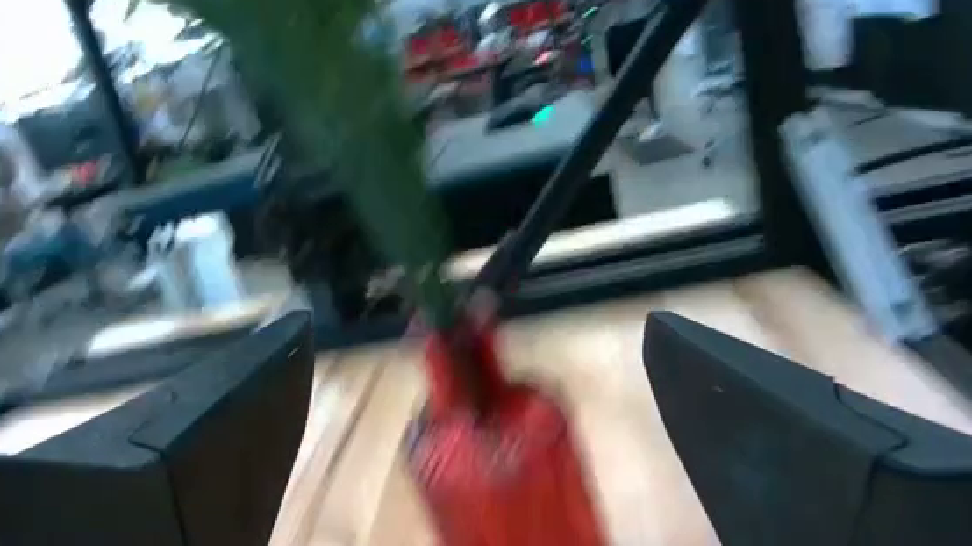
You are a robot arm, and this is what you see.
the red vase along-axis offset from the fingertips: 28 millimeters
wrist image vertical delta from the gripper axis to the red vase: 43 millimeters down
